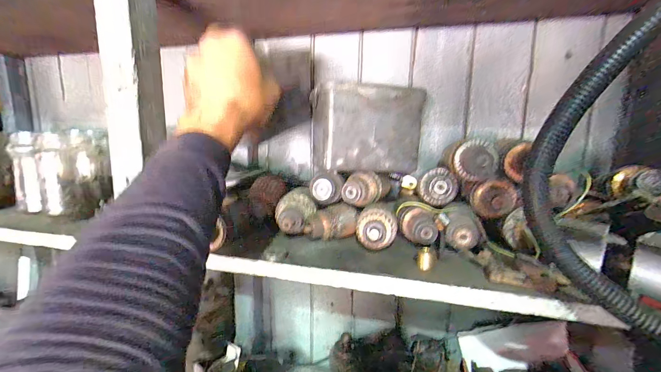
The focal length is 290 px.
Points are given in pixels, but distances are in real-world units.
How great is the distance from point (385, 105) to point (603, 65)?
0.22m

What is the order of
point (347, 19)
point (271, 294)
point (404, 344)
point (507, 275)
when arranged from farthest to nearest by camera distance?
point (271, 294)
point (404, 344)
point (347, 19)
point (507, 275)

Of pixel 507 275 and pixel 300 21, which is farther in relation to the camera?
pixel 300 21

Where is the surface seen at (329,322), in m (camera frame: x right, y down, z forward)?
(-0.001, 0.281, 0.594)

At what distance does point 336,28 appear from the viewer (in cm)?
51.2

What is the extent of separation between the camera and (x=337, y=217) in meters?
0.38

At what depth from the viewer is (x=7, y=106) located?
2.241 ft

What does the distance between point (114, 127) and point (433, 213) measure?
38.8 centimetres

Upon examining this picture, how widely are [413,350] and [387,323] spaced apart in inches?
2.51

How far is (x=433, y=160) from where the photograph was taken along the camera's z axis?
0.51 metres

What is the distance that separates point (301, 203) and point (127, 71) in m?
0.25

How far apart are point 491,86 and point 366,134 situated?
249 mm

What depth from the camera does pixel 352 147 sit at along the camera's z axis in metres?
0.39

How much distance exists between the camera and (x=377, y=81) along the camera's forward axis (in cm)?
50.9

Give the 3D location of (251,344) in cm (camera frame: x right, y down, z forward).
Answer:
(-15.9, 31.9, 57.9)

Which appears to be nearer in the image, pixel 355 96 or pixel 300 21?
pixel 355 96

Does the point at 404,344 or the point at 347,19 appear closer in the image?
the point at 347,19

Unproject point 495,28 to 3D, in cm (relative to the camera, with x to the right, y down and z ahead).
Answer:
(26.1, -24.9, 45.5)

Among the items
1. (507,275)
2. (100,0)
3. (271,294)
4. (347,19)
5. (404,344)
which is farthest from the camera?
(271,294)

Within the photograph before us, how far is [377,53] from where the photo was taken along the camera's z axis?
0.50 metres

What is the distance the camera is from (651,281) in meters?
0.24

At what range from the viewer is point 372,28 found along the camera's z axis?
0.49 m

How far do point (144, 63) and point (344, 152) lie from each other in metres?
0.25
